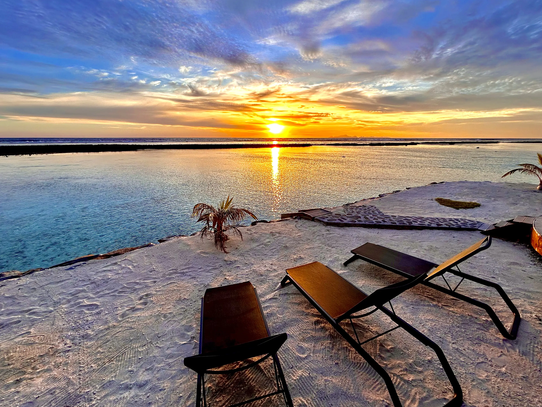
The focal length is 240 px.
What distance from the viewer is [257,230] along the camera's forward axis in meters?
7.90

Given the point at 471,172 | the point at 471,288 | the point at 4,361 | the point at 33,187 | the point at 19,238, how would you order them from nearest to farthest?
the point at 4,361 < the point at 471,288 < the point at 19,238 < the point at 33,187 < the point at 471,172

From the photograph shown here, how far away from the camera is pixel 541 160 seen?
13259mm

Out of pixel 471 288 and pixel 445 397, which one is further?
pixel 471 288

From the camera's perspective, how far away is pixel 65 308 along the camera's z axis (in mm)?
4180

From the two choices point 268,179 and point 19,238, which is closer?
point 19,238

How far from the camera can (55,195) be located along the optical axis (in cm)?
1373

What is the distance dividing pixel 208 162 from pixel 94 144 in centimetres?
5855

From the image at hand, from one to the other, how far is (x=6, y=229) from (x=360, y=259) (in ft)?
40.3

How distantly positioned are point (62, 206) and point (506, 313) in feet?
52.6

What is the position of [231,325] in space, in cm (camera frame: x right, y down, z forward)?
(-53, 164, 324)

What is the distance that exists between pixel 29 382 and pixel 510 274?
8.09m

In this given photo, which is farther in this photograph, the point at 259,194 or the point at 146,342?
the point at 259,194

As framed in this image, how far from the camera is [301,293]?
4.09 meters

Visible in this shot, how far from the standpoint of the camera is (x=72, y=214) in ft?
35.0

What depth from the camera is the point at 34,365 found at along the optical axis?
3.13m

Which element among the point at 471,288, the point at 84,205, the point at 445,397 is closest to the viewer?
the point at 445,397

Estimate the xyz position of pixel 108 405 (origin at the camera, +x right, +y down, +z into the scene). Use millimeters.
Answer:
(-1774, 2204, 2641)

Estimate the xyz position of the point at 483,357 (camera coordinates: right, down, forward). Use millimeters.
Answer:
(2743, 1977, 3096)

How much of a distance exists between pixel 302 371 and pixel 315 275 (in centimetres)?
169

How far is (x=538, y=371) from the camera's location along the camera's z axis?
2888 millimetres

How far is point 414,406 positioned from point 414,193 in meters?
13.0

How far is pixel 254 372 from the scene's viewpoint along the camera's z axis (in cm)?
301
